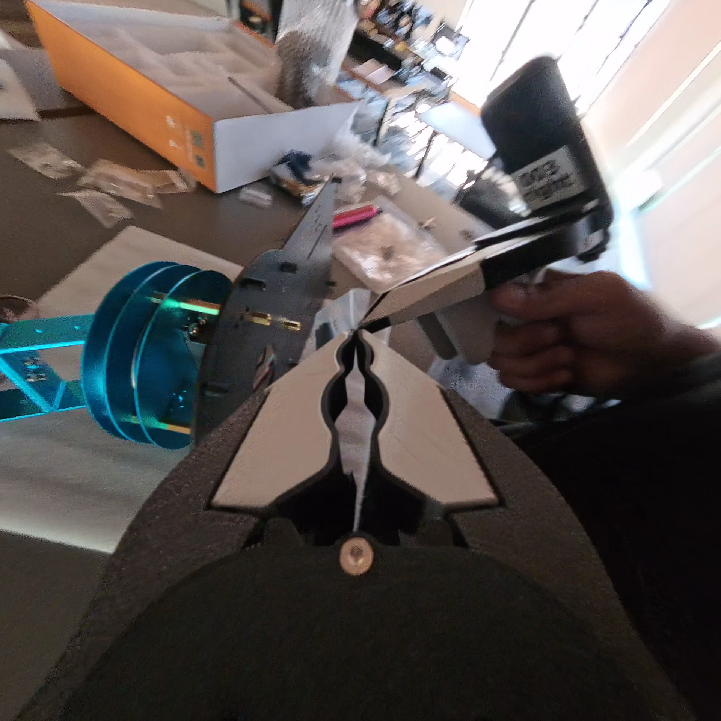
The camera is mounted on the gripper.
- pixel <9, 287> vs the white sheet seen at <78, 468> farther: pixel <9, 287>
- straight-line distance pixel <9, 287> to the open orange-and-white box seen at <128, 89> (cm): 29
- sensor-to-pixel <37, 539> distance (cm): 19
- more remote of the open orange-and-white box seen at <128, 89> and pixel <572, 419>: open orange-and-white box seen at <128, 89>
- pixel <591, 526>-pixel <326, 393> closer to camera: pixel <326, 393>
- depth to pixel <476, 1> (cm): 438
